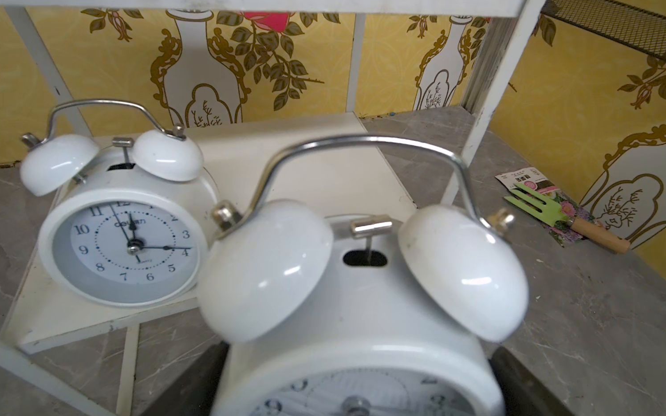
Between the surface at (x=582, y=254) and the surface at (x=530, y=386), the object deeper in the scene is the surface at (x=582, y=254).
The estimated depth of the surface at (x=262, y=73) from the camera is 578 millimetres.
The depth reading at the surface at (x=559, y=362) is 349 millimetres.
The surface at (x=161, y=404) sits 73 millimetres from the camera.
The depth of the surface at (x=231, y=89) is 578 millimetres.
